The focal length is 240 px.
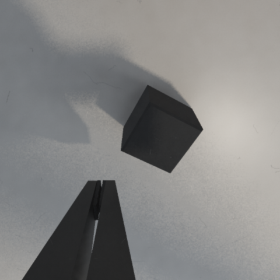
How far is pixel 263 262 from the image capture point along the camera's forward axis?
0.221m

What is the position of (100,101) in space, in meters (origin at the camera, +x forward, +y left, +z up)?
(0.147, 0.024, 0.023)

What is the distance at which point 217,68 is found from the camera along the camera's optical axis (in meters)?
0.139

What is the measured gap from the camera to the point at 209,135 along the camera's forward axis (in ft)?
0.523

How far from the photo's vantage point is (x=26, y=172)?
0.173m

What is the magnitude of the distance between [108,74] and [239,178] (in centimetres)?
11.7

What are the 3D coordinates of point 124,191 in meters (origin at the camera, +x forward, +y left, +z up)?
(0.181, 0.012, -0.039)

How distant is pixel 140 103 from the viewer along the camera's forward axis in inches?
5.40

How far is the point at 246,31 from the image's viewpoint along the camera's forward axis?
0.130 m

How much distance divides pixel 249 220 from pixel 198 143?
86mm

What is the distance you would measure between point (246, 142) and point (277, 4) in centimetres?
7.9

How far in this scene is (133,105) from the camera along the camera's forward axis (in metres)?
0.149

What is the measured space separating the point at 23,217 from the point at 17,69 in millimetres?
121

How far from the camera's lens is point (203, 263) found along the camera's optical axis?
0.223 meters

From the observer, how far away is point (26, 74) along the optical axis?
139 mm

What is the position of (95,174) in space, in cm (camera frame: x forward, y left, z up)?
(17.3, 3.2, -2.4)

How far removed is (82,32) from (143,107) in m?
0.052
